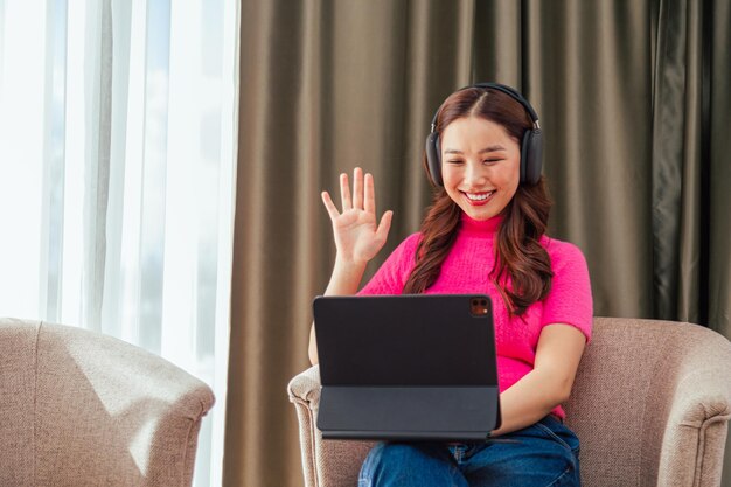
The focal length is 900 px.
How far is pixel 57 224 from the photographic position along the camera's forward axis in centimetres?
230

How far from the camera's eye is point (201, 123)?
251cm

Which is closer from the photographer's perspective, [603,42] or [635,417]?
[635,417]

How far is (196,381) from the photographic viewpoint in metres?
1.79

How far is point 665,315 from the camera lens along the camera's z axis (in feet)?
8.51

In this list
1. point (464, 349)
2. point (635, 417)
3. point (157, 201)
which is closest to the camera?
point (464, 349)

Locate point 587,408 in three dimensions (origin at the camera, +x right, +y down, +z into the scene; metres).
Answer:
(0.51, 0.38, 2.08)

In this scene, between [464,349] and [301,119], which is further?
[301,119]

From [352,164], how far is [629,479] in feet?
3.71

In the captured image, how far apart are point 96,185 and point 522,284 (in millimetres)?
1145

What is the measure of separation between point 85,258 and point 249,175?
0.49m

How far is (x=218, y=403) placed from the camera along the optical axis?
256 centimetres

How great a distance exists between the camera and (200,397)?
5.71 ft

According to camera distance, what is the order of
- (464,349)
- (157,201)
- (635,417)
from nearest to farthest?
(464,349) → (635,417) → (157,201)

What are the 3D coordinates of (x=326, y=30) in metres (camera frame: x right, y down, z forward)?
(-0.11, -0.61, 2.58)

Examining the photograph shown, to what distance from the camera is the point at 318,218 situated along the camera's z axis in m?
2.54

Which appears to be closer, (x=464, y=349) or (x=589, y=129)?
(x=464, y=349)

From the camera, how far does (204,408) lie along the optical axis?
1.75 metres

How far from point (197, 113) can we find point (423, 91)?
2.11 ft

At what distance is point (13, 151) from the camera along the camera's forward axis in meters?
2.26

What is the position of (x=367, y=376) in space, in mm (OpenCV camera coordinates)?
(3, 225, 1522)

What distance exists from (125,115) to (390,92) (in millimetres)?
743

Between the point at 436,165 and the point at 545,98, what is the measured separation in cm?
73
